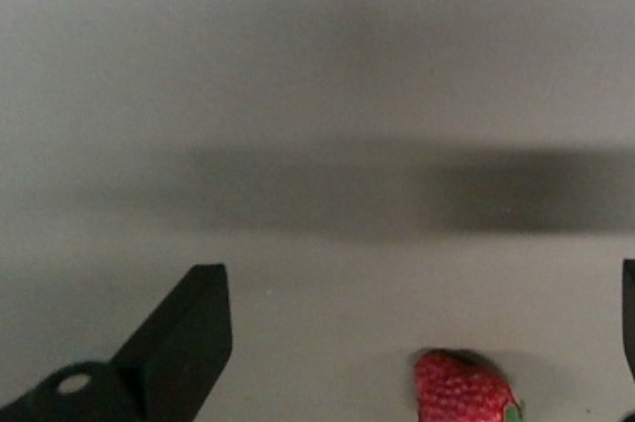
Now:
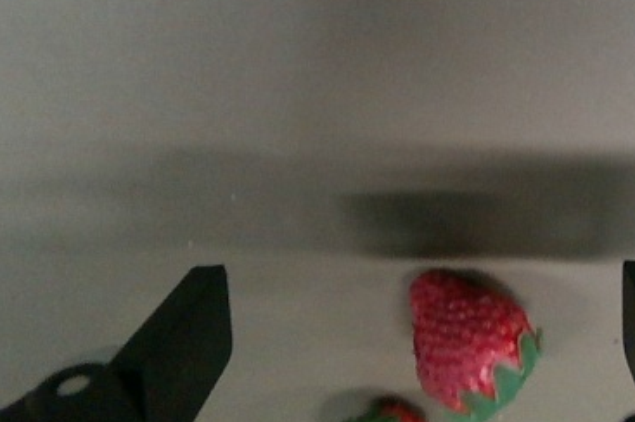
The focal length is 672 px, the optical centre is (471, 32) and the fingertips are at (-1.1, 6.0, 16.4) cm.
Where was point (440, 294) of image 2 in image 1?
[439, 373]
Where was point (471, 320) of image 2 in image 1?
[465, 394]
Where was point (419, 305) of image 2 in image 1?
[422, 382]
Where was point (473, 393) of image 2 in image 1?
out of view
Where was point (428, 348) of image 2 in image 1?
[430, 419]
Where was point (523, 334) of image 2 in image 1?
[508, 406]
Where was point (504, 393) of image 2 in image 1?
out of view
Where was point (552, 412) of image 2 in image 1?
out of view
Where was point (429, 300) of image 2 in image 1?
[431, 377]
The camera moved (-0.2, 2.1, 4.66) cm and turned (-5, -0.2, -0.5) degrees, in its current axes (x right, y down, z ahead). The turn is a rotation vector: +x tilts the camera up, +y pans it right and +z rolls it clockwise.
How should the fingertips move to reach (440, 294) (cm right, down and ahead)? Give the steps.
In image 1: (439, 373)
Lens distortion: small
Corrected for the turn = (439, 373) rotated by (5, 0.2, 0.5) degrees = (440, 302)
Shift in y = 302 - 294 = 8 px, too small to triangulate
Estimated depth ≈ 17.3 cm
Right of the camera = (x - centre x) * depth / focal length = (440 - 471) * 17.3 / 672 = -0.8 cm
Down from the camera = (y - centre y) * depth / focal length = (294 - 32) * 17.3 / 672 = 6.7 cm
From the fingertips = (right, down, depth) - fingertips = (-0.8, 6.7, 17.3) - (-1.1, 6.0, 16.4) = (0.3, 0.7, 0.9) cm
Would the fingertips close on that exact spot? maybe
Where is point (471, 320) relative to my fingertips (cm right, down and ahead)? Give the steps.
In image 1: (465, 394)
Lens distortion: small
Corrected for the turn = (465, 394) rotated by (5, 0.2, 0.5) degrees = (465, 321)
Shift in x = 465 - 471 = -6 px, too small to triangulate
Estimated depth ≈ 16.6 cm
Right of the camera = (x - centre x) * depth / focal length = (471 - 471) * 16.6 / 672 = 0.0 cm
Down from the camera = (y - centre y) * depth / focal length = (320 - 32) * 16.6 / 672 = 7.1 cm
From the fingertips = (right, down, depth) - fingertips = (0.0, 7.1, 16.6) - (-1.1, 6.0, 16.4) = (1.1, 1.1, 0.2) cm
Would the fingertips close on that exact spot? maybe
